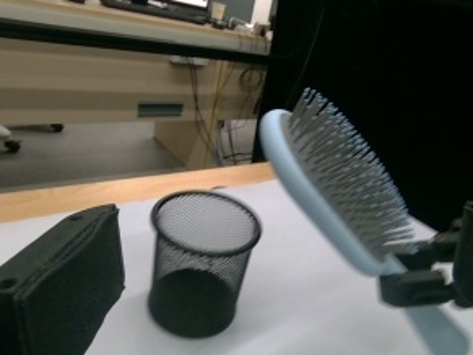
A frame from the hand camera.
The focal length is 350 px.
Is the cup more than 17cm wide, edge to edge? no
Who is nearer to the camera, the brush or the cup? the brush
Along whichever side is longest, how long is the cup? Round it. 13cm
